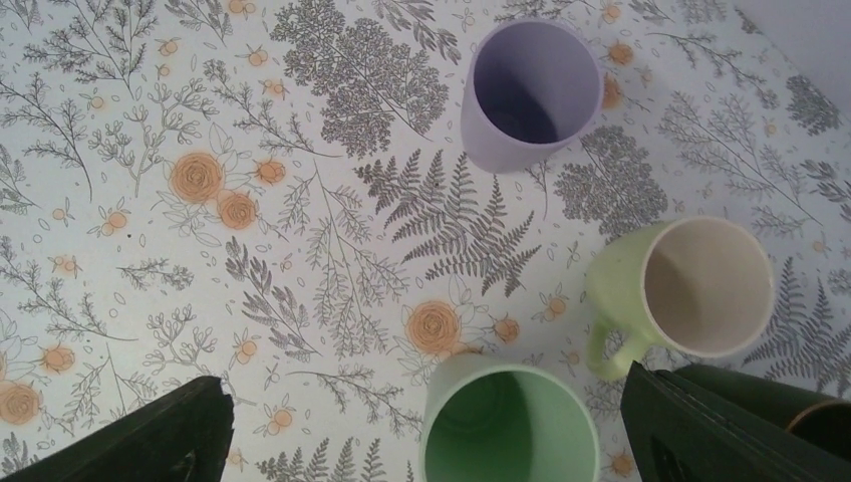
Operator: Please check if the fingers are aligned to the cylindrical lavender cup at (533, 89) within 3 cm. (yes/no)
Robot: No
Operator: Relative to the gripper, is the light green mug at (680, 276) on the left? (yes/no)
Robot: No
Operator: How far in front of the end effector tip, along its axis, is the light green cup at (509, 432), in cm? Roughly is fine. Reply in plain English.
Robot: The axial distance from the jaws to the light green cup at (509, 432) is 14 cm.
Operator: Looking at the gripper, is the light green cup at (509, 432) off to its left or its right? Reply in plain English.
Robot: In this image, the light green cup at (509, 432) sits on the gripper's right.
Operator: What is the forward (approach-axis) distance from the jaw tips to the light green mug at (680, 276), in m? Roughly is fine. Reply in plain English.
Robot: In the pointing direction, the distance still to close between the jaws and the light green mug at (680, 276) is 0.20 m.
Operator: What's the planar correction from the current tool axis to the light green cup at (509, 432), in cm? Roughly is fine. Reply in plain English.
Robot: To center the light green cup at (509, 432) on the tool axis, the gripper moves 5 cm to the right and 17 cm down.
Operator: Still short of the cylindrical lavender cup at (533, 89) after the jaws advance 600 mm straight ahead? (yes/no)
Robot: No
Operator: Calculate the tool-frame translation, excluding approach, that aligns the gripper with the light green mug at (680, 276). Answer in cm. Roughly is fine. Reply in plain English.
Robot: Aligning the claw with the light green mug at (680, 276) in the gripper's own frame takes 18 cm to the right and 8 cm down.
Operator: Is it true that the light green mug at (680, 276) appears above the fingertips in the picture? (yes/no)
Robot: Yes.
